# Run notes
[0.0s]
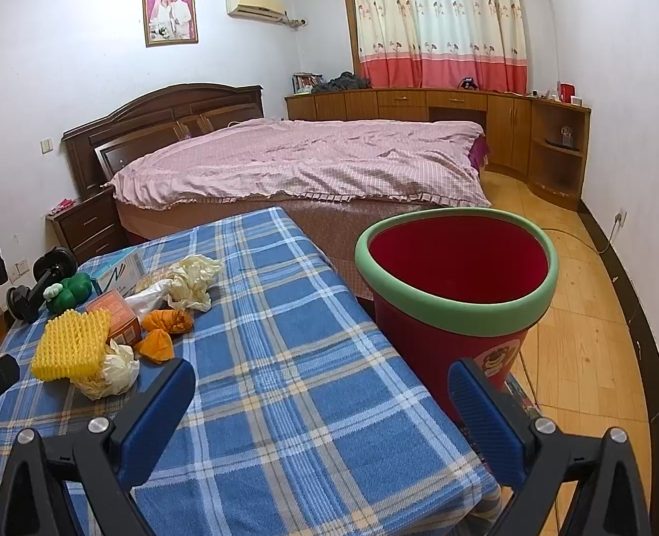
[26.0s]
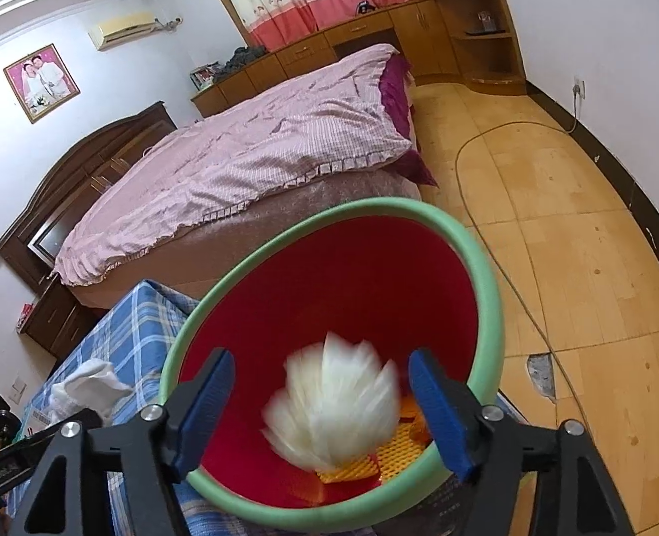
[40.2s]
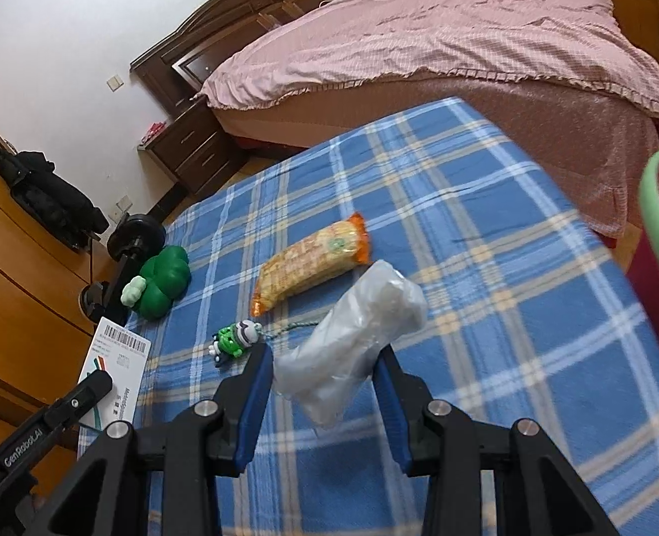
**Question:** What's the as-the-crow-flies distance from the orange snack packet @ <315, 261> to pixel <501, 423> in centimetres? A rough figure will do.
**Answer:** 16 cm.

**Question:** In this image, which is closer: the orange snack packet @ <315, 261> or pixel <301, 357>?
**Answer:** Pixel <301, 357>.

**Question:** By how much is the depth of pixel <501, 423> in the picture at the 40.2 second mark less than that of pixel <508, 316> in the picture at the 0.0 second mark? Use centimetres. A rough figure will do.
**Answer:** 11 cm.

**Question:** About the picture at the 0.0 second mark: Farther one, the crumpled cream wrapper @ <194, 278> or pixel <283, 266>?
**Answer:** Pixel <283, 266>.

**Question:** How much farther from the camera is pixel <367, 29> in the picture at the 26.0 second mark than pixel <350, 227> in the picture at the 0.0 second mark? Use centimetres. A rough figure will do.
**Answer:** 120 cm.

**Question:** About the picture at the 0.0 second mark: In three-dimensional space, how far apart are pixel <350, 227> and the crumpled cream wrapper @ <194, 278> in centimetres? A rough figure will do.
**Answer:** 61 cm.

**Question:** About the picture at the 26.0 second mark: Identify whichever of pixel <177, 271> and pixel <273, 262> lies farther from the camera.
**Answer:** Pixel <177, 271>.

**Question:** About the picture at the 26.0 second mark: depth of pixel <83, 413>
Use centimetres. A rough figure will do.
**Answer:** 13 cm.

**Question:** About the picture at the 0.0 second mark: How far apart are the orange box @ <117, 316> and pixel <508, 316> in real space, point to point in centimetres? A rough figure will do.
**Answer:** 37 cm.

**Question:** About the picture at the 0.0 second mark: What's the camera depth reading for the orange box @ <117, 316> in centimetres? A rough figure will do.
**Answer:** 25 cm.

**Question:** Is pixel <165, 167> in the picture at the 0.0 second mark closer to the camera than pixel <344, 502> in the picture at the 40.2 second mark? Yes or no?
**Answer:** No.

